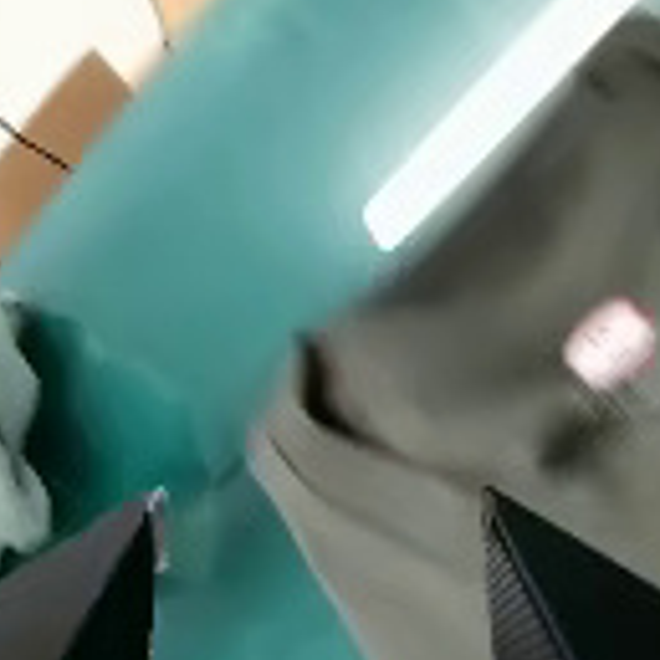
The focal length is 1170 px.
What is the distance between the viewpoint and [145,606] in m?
0.153

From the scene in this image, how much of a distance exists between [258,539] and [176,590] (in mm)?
43

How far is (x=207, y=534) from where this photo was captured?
0.416 metres

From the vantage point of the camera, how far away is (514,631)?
0.500 ft

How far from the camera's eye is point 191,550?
1.375 feet

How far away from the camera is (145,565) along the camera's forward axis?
0.489ft

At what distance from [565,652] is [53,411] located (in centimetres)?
36.3

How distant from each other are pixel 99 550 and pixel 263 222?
297 millimetres

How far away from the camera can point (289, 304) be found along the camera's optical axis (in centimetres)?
41.4

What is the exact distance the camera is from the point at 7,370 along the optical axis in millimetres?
432

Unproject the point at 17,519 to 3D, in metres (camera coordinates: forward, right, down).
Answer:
(0.414, -0.112, 0.068)

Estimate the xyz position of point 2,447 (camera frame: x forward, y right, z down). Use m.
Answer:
(0.418, -0.119, 0.043)

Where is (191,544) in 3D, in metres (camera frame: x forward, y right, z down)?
(0.420, -0.050, 0.078)

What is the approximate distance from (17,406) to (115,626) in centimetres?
31.2

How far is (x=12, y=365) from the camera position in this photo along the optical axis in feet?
1.425

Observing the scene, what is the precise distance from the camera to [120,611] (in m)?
0.138
